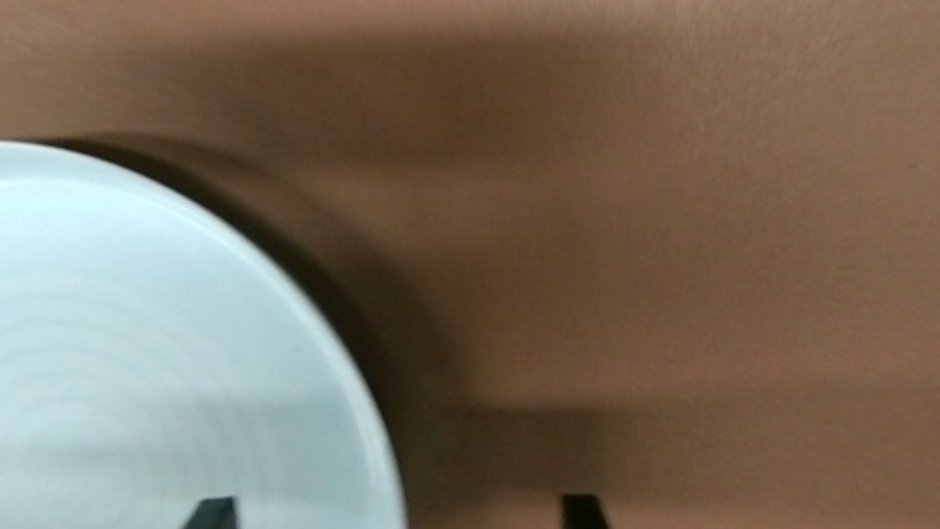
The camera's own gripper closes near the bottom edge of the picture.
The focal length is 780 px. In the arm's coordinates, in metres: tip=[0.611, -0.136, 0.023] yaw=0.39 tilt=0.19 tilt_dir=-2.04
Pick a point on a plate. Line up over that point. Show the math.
Plate: pixel (55, 357)
Going straight down, the gripper lands at: (401, 519)
Error right in the picture ≈ -0.077 m
Error up in the picture ≈ 0.033 m
Picture right, in the arm's axes = (cos(yaw), sin(yaw)) = (cos(0.39), sin(0.39)) = (0.925, 0.380)
Picture up, in the arm's axes = (-sin(yaw), cos(yaw)) = (-0.380, 0.925)
Move = error right * picture right + error up * picture up = -0.077 * (0.925, 0.380) + 0.033 * (-0.380, 0.925) = (-0.084, 0.001) m
Goal = tip + move = (0.611, -0.136) + (-0.084, 0.001) = (0.527, -0.135) m
Distance to move = sqrt((-0.084)^2 + 0.001^2) = 0.084 m
Lined up before the move (within 0.02 m)? 0.084 >= 0.02, so no
